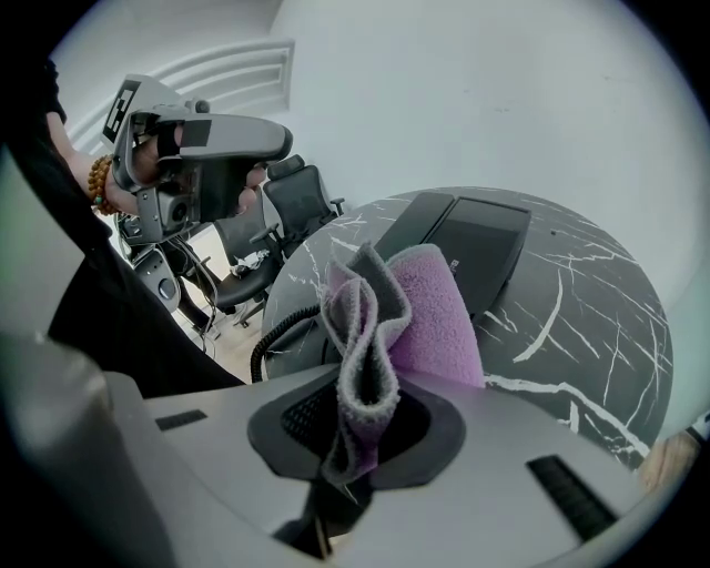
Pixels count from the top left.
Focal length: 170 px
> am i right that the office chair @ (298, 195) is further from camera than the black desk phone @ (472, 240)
yes
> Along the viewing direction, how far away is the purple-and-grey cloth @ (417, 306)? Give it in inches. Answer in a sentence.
The distance between the lens and the purple-and-grey cloth @ (417, 306) is 4.0 inches.
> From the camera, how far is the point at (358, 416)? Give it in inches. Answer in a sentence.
The camera is separated from the point at (358, 416) by 2.4 inches.
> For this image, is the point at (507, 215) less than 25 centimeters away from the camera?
yes
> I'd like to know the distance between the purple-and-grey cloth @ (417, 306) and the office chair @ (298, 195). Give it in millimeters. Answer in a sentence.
Measured point to point, the purple-and-grey cloth @ (417, 306) and the office chair @ (298, 195) are 1551 millimeters apart.
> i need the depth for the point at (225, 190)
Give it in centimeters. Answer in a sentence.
The point at (225, 190) is at a depth of 10.7 centimeters.
